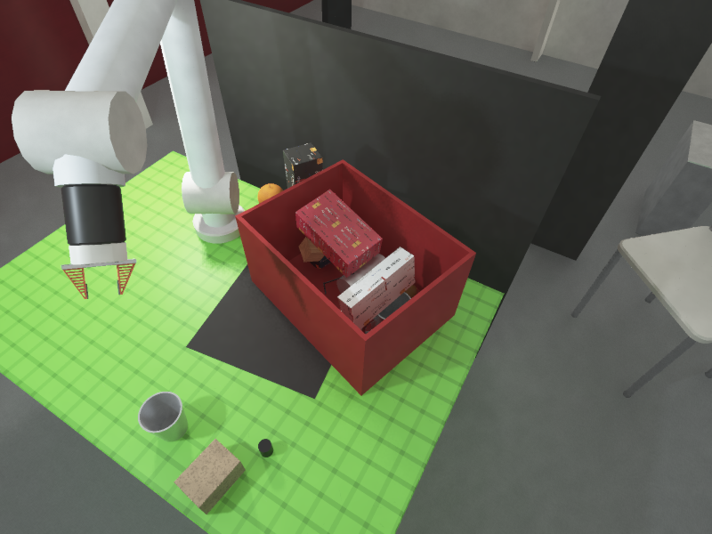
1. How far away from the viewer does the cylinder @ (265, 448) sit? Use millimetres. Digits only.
797
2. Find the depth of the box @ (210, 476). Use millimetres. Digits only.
741
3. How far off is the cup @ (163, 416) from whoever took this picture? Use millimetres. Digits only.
844
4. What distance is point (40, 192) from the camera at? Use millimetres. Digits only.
2389
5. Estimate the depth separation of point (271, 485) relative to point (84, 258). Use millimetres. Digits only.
218
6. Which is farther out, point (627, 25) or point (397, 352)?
point (627, 25)
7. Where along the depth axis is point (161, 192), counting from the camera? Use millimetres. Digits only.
1287
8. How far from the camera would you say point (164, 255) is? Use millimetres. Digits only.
1129
